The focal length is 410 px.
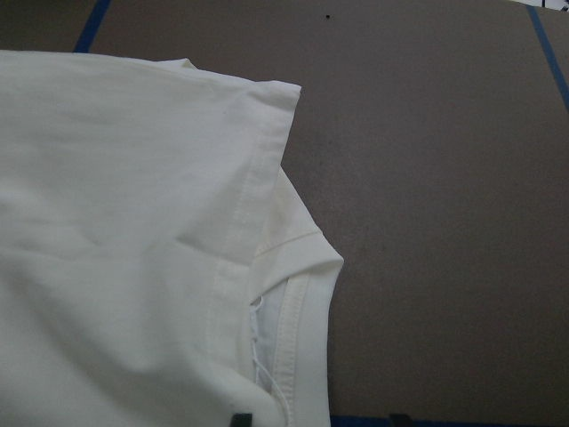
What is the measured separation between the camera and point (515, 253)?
0.877 feet

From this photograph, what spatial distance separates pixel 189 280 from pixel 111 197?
73 mm

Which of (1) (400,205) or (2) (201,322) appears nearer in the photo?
(2) (201,322)

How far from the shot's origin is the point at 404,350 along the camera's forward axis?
22.4cm

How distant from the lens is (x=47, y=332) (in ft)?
0.641

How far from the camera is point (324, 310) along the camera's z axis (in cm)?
22.9

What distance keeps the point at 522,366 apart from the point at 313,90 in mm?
229

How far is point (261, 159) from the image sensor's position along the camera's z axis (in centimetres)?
24.9

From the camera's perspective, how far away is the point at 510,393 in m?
0.221

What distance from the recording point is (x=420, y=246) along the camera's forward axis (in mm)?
259

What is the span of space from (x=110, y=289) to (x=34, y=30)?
0.226 metres

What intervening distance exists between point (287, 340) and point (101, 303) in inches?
3.72

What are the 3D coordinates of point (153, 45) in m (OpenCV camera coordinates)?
(-0.102, -0.128, 0.317)

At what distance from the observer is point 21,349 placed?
7.42 inches

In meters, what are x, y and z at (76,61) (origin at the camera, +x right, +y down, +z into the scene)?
(-0.134, -0.097, 0.264)

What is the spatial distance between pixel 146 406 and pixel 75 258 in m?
0.085

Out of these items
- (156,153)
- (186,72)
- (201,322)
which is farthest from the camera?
(186,72)

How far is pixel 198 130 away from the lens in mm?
265

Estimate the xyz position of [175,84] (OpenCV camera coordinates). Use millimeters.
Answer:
(-73, -85, 274)

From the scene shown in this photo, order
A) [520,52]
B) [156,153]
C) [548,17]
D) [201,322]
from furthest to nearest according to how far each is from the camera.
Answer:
1. [548,17]
2. [520,52]
3. [156,153]
4. [201,322]

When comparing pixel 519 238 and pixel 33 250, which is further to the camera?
pixel 519 238

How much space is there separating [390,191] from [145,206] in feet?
0.517

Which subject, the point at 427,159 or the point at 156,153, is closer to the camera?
the point at 156,153
